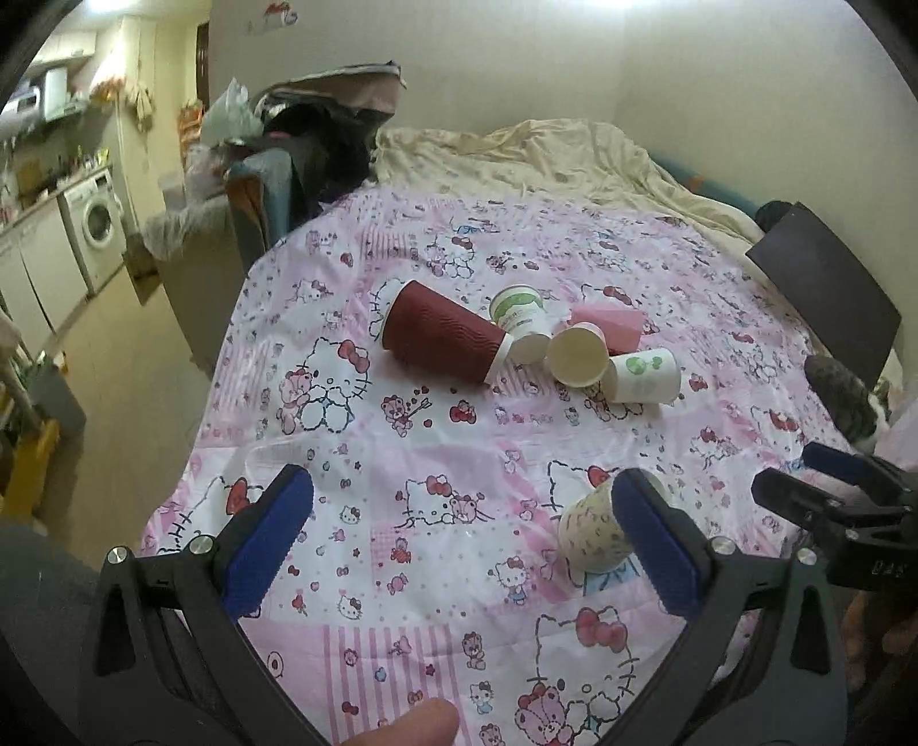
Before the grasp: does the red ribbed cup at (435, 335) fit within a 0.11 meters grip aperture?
yep
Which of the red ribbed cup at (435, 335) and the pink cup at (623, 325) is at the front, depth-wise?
the red ribbed cup
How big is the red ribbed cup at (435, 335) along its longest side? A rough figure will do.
0.13 meters
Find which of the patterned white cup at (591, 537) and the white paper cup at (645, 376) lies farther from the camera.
the white paper cup
